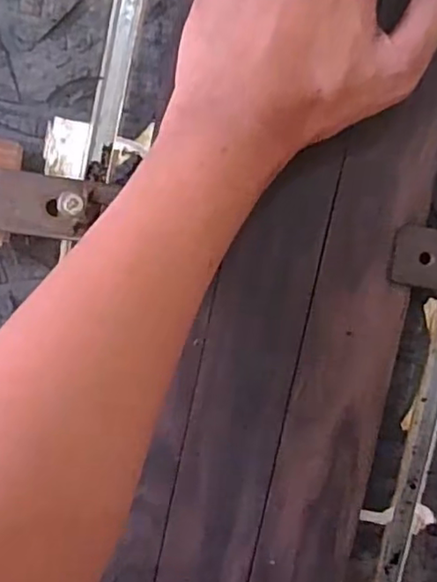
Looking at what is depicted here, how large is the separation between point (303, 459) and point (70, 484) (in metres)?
0.159

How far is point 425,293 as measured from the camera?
1.073 ft

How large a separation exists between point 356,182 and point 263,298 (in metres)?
0.074

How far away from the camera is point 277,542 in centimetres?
31.0

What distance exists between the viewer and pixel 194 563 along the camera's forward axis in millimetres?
307

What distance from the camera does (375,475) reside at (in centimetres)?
32.9

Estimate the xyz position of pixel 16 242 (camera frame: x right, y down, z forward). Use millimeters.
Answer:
(-106, -24, 310)

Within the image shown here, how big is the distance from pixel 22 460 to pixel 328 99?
0.195 m

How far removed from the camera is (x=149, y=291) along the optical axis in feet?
0.707

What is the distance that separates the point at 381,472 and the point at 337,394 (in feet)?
0.188

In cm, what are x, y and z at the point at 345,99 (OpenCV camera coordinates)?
(5.4, -8.2, 27.1)

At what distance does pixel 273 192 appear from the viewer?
1.018 feet

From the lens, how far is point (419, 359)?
32.6 centimetres

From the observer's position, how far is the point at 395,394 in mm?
326

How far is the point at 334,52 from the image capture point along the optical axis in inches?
10.37

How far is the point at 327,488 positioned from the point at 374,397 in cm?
5.3

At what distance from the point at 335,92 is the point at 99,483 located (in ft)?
0.621

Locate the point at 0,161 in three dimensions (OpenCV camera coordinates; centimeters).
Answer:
(-10.6, -6.1, 28.9)
